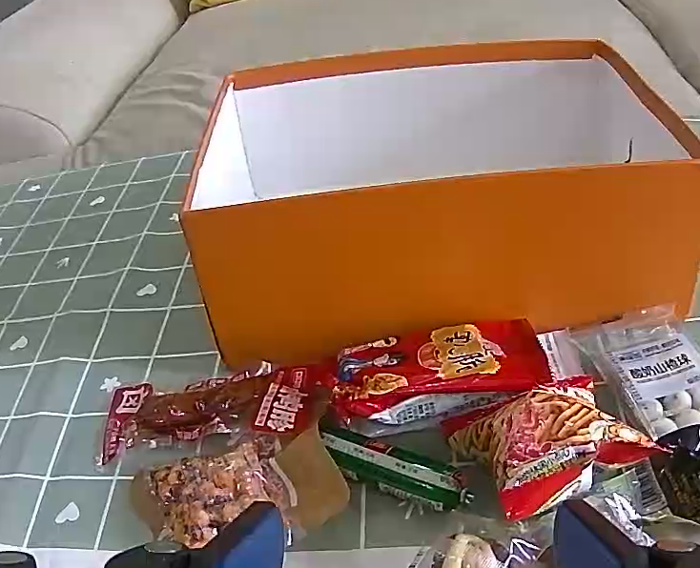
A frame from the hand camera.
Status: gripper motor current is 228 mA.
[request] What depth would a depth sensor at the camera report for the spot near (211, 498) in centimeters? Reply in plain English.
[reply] It's 33.2 cm away.
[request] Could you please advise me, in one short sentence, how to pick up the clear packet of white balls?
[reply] Grip it gently by the edge of the packaging so the white balls aren't crushed.
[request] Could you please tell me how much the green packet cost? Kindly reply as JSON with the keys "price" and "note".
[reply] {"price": null, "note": "The price of the green packet can't be told from the photo."}
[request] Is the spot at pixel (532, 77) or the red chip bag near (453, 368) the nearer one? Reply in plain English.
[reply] Closer: the red chip bag near (453, 368)
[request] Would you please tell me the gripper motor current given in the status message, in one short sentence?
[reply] The gripper motor current is 228 mA.
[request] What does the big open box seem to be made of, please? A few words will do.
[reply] Cardboard or stiff paperboard
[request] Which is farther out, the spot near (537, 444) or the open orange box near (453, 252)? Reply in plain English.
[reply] I think the open orange box.
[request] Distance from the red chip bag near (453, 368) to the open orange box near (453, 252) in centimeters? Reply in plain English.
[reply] About 6.7 cm apart.
